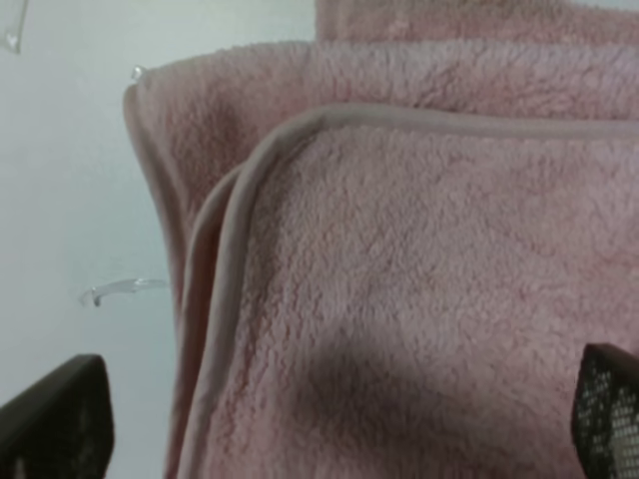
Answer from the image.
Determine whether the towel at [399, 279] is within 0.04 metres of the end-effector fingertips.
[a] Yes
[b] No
b
